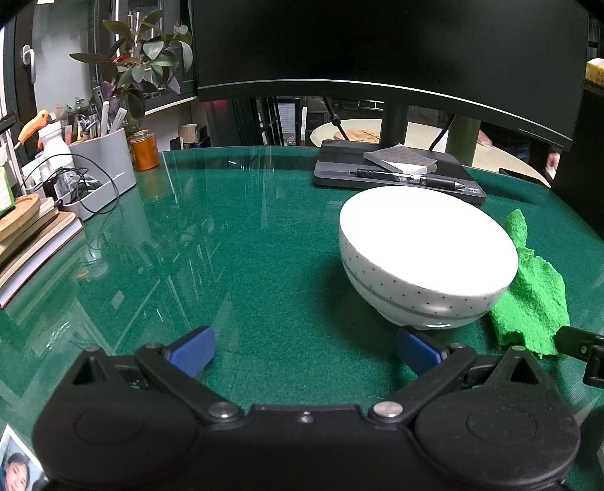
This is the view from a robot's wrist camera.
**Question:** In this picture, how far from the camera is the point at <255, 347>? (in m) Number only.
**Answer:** 0.150

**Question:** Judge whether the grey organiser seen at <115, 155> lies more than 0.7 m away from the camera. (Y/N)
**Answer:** N

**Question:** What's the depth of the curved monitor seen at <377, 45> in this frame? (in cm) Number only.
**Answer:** 23.4

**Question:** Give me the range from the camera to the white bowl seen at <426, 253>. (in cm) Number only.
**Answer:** 12.5

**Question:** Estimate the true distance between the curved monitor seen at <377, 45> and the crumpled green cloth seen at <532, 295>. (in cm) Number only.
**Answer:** 28.6

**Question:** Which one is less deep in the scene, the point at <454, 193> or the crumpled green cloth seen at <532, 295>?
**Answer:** crumpled green cloth seen at <532, 295>

